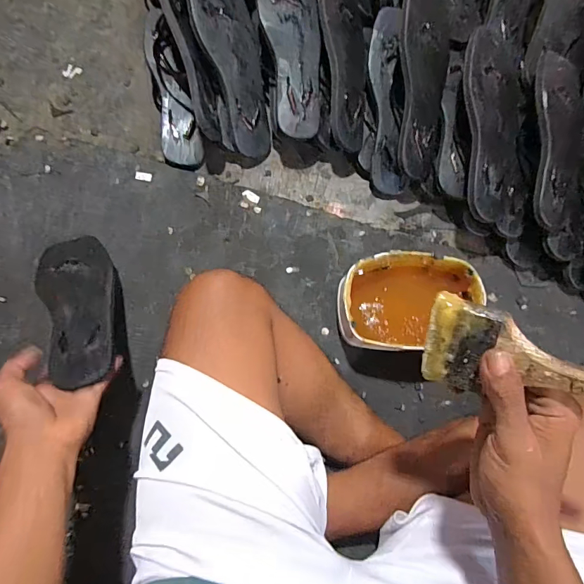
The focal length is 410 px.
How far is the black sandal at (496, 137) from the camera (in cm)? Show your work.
Opposite edges: (488, 26), (488, 225)
Real size ≈ 28.7 cm
Size in the image = 225 - 26 = 199 px
Depth = focal length * real size / size in the image = 410 * 28.7 / 199 = 59.1 cm
